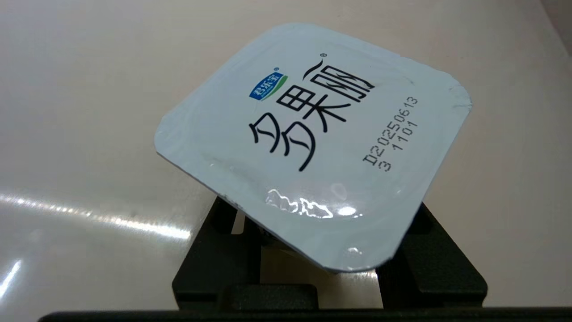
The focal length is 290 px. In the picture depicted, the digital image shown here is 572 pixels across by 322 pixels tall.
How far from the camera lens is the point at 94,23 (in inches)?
6.56

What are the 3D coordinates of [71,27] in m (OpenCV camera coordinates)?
(-0.120, -0.075, 0.162)

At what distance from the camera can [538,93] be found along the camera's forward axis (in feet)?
0.73

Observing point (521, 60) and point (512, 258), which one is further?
point (521, 60)

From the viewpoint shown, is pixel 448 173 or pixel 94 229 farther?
pixel 448 173

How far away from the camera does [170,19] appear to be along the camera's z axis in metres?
0.18

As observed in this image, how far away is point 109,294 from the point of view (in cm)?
10.4

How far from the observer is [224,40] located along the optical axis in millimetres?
181

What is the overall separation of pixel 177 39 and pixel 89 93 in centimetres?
5.9

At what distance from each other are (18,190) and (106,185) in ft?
0.10

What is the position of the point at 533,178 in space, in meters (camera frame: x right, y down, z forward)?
(0.150, 0.009, 0.176)

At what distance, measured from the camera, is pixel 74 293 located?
0.334 ft

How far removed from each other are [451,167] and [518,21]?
0.723ft

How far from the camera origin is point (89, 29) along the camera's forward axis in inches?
6.44

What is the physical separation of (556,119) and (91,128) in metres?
0.30

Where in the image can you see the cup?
(313, 147)

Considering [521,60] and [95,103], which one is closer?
[95,103]

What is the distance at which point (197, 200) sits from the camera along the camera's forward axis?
12.7 centimetres
